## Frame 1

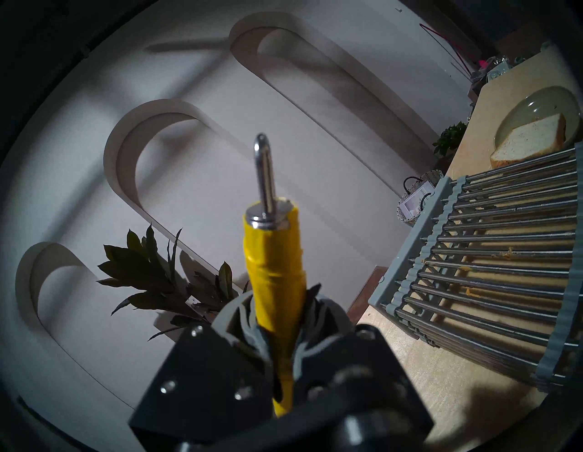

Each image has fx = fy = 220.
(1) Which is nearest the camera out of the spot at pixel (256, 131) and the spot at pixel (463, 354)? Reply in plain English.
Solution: Looks like the spot at pixel (463, 354).
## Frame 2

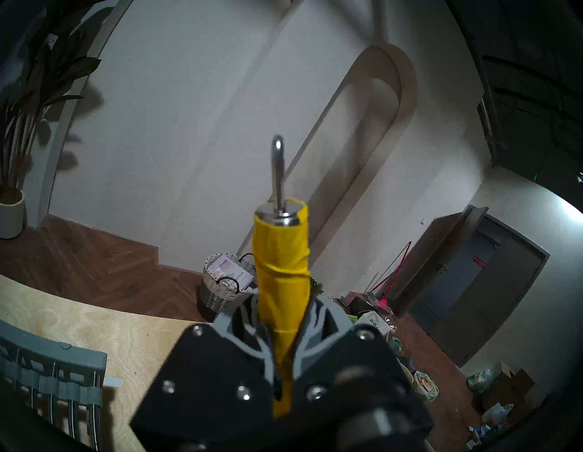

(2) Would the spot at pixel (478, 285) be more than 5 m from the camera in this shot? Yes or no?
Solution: no
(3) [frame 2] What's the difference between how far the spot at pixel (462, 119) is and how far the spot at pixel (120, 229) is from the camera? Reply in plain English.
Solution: 0.65 m.
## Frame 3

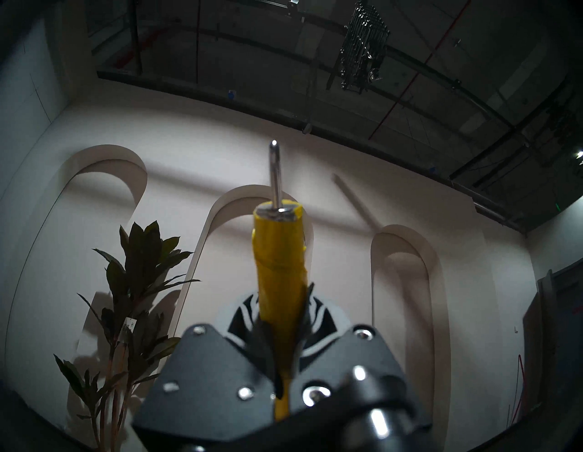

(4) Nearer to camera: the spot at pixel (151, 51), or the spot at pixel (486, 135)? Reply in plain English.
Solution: That would be the spot at pixel (151, 51).
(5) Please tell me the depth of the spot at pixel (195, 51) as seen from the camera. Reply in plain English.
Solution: 3.07 m from the camera.
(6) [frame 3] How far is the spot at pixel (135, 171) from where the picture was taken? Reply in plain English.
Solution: Approximately 1.74 m.
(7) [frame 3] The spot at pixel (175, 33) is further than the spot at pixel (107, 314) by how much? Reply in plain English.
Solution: About 1.81 m.
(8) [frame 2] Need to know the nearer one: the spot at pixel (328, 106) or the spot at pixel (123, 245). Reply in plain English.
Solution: Pretty sure it's the spot at pixel (123, 245).
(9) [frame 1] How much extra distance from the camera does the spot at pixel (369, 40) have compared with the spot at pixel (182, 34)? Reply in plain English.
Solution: About 0.34 m further away.
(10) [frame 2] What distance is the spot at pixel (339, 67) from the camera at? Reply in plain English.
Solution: The depth is 1.31 m.
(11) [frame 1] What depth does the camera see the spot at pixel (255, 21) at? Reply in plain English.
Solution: About 1.73 m.
